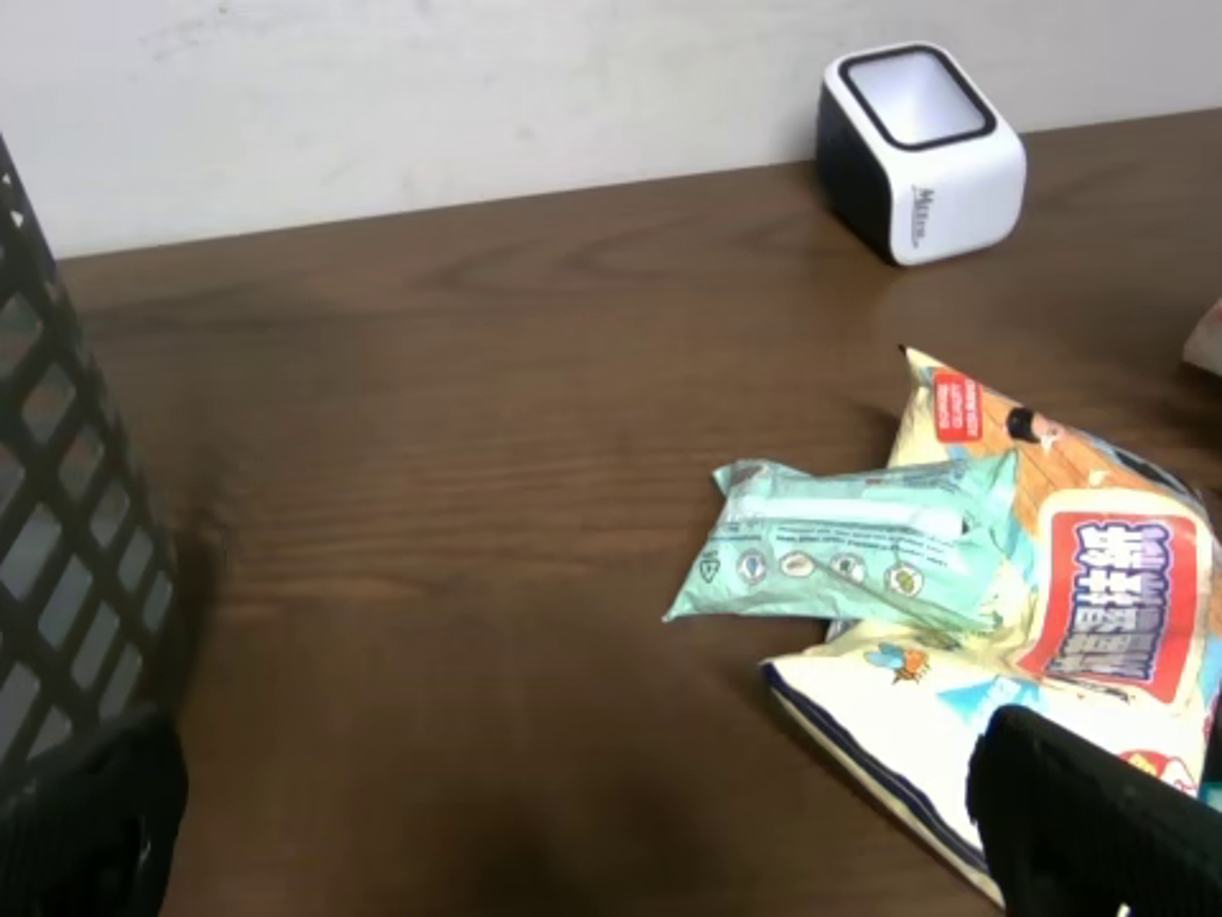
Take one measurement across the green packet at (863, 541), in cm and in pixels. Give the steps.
Real span ≈ 10.2 cm
Edge pixels: (709, 541), (1009, 541)
Apparent span = 1009 - 709 = 300 px
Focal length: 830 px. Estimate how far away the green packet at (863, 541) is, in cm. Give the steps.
Depth = focal length × real span / apparent span = 830 × 10.2 / 300 = 28.2 cm
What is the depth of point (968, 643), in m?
0.26
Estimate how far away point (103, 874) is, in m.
0.09
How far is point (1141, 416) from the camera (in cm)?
38.4
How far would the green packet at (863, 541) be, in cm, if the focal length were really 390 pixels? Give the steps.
Depth = focal length × real span / apparent span = 390 × 10.2 / 300 = 13.3 cm
